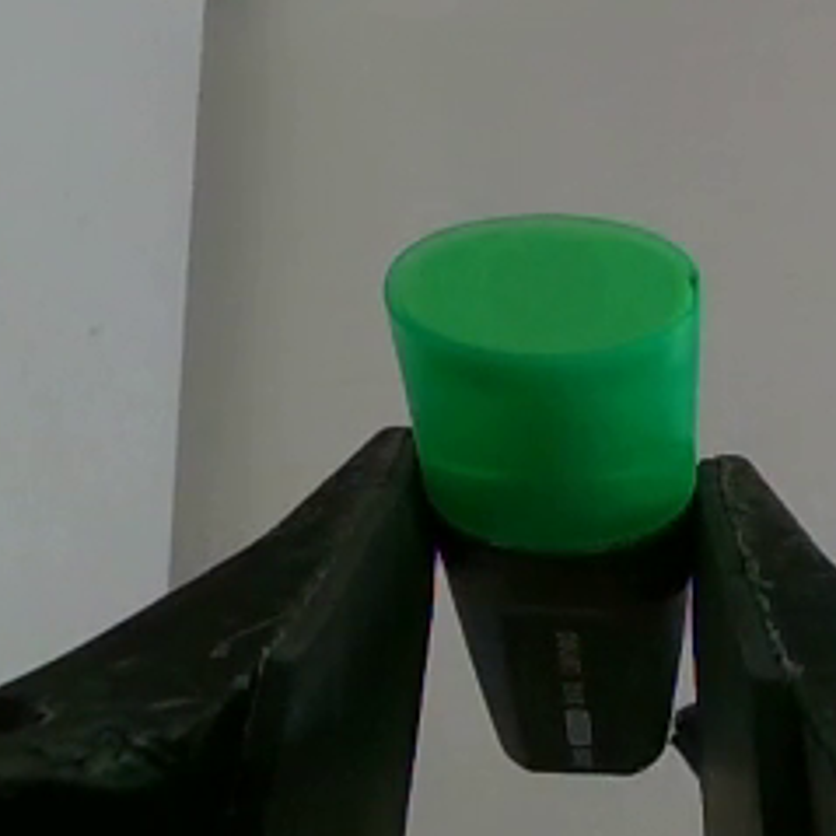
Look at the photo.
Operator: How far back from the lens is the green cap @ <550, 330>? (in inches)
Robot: Approx. 4.3in.
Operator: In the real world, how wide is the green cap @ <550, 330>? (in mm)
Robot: Approx. 25mm.
